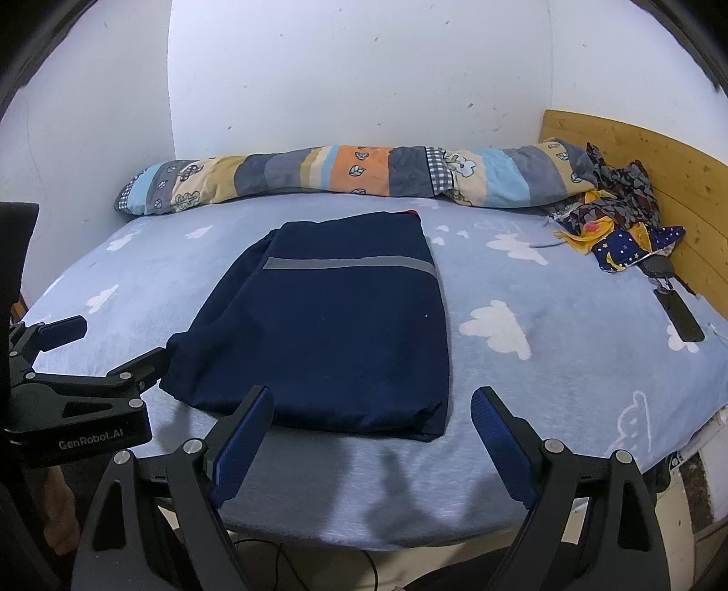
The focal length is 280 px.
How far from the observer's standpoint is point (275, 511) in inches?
6.37

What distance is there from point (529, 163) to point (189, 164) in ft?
3.81

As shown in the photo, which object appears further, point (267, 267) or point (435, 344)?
point (267, 267)

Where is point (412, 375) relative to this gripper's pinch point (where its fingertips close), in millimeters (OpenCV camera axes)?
(33, 14, 79)

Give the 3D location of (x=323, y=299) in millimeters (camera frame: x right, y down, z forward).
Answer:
(-46, -11, 272)

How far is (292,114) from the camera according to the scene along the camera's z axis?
1.02m

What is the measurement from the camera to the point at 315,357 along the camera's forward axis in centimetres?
22.1

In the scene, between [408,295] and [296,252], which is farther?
[296,252]

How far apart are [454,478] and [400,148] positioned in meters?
0.83

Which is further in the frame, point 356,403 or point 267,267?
point 267,267

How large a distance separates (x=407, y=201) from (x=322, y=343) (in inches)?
22.94

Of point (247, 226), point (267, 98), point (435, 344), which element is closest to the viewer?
point (435, 344)

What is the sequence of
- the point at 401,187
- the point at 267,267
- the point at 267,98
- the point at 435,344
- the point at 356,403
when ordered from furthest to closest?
the point at 267,98
the point at 401,187
the point at 267,267
the point at 435,344
the point at 356,403

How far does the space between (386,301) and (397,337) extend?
0.05 m

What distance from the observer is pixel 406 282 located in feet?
0.95

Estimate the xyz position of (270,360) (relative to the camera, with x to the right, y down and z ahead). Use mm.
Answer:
(-85, 42, 221)

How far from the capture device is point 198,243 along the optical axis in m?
0.52

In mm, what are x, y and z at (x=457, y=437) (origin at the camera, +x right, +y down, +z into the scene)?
(75, 108, 209)

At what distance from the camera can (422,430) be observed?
0.662ft

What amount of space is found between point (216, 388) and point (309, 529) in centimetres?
13.7

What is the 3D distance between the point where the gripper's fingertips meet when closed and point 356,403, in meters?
0.07

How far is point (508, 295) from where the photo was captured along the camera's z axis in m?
0.35

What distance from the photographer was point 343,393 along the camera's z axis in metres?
0.20

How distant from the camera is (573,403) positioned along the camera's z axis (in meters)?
0.22

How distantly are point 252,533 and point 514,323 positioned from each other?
0.35 metres

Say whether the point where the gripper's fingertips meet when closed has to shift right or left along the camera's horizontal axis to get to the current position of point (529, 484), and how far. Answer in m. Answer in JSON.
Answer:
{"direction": "right", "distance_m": 0.045}

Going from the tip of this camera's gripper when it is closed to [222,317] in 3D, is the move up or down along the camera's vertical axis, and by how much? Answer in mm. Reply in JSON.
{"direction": "up", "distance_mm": 30}
